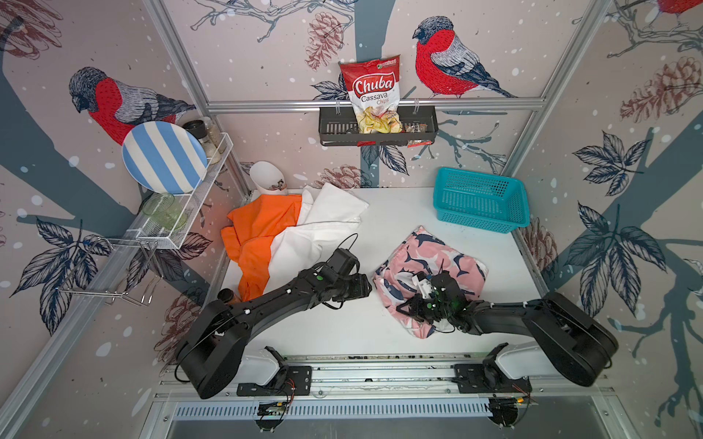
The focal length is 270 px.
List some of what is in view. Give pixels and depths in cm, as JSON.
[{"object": "teal plastic basket", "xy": [492, 202], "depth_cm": 117.9}, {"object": "white patterned cup", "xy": [268, 179], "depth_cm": 112.3}, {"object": "orange cloth", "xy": [252, 228], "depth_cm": 107.5}]
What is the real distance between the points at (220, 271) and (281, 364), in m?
0.546
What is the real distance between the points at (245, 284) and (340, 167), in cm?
61.6
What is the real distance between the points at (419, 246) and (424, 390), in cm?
47.1
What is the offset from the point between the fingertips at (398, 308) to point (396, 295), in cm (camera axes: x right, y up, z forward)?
-1.1, 5.4, -2.9
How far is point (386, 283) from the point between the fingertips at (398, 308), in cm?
10.3
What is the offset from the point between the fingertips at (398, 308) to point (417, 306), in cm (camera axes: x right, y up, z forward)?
4.0, 4.0, -9.3
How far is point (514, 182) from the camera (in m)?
1.129
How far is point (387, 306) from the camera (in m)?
0.872
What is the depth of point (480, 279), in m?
0.928
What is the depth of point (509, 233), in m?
1.069
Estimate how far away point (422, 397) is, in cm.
73.1
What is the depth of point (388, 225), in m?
1.099
